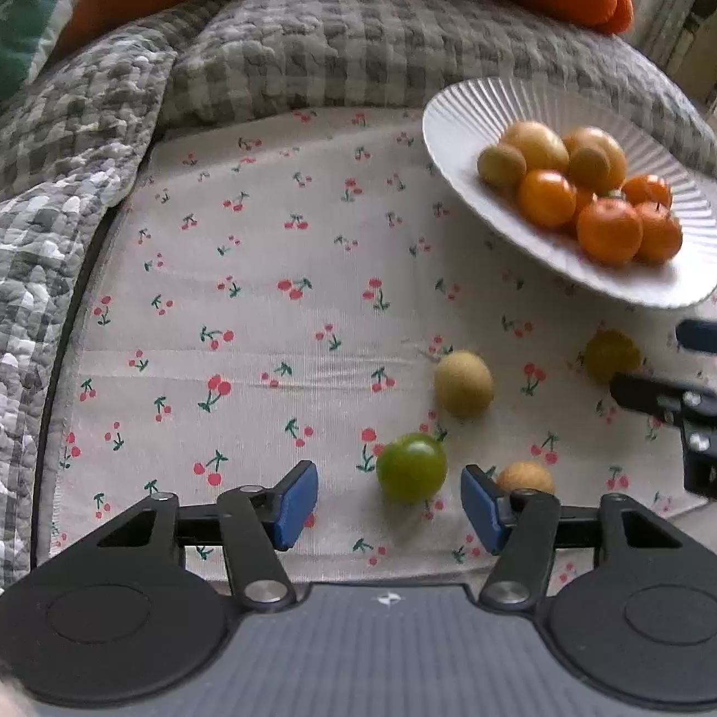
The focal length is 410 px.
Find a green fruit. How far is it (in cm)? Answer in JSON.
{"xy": [412, 467], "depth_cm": 15.3}
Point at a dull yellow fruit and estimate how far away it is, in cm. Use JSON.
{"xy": [611, 354], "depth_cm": 18.2}
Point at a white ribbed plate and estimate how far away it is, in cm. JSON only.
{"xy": [456, 111], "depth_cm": 22.2}
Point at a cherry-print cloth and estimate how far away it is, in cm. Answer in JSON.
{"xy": [268, 309], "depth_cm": 19.7}
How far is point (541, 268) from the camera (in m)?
0.222
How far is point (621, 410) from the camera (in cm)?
19.2
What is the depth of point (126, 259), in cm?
20.2
